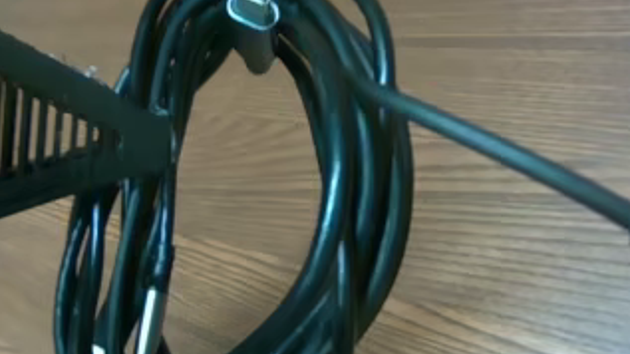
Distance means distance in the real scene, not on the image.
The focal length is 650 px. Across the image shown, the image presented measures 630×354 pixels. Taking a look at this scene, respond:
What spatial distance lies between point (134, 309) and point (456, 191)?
327mm

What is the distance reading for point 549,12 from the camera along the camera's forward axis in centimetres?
50.9

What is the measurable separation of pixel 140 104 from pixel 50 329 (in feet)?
1.61

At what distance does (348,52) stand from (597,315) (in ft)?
0.97

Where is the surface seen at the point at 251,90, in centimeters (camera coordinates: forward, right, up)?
(62.2, -6.3, 8.2)

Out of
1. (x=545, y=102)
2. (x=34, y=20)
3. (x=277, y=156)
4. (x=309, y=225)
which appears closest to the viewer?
(x=545, y=102)

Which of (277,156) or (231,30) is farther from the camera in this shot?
(277,156)

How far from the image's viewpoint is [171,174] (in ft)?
0.66

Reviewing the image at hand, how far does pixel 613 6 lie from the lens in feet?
1.60

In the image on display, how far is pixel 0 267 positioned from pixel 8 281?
0.095ft

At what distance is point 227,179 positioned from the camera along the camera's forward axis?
58.5cm

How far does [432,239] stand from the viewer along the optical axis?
0.47m

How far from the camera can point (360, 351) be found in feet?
1.50

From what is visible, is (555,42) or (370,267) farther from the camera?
(555,42)

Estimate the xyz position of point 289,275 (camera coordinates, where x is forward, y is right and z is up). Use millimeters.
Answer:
(511, -22, -78)

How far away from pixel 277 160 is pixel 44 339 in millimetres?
295

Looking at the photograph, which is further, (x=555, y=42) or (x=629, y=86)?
(x=555, y=42)

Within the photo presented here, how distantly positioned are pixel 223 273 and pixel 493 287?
0.728 feet

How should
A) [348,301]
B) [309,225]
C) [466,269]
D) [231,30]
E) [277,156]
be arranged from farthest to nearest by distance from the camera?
[277,156] > [309,225] > [466,269] > [231,30] > [348,301]

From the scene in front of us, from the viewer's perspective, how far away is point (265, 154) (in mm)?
578

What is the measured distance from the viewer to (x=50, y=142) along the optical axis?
19.5 centimetres

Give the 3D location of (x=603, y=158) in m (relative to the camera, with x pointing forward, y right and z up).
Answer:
(0.442, 0.184, 0.011)

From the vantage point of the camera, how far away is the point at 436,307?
17.57 inches
